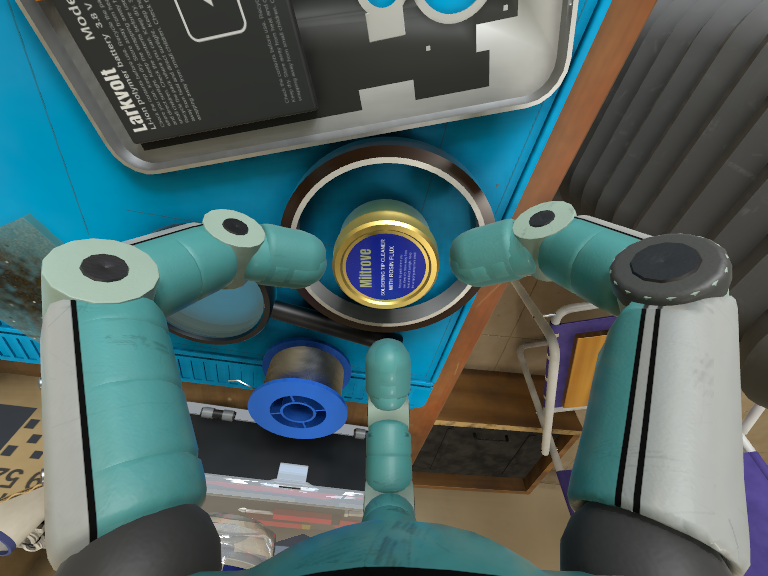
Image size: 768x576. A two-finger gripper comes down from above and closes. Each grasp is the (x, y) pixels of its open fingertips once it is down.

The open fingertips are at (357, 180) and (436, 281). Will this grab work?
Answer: Yes

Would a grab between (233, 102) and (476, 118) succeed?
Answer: No

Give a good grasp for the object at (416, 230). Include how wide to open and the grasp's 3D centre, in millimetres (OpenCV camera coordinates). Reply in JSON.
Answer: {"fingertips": [[310, 243], [460, 244]], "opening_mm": 62, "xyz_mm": [1, -18, 146]}

